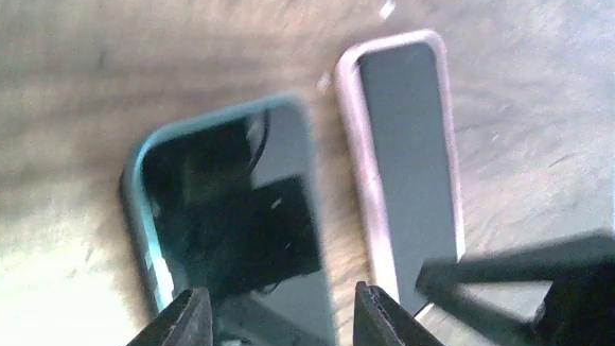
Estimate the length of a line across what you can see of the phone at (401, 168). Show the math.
Real span ≈ 15.0 cm
Edges: (387, 37), (417, 313)
Apparent span = √((417 − 387)² + (313 − 37)²) = 278 px
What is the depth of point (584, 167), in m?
0.454
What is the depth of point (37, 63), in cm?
11.8
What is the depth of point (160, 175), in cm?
13.4
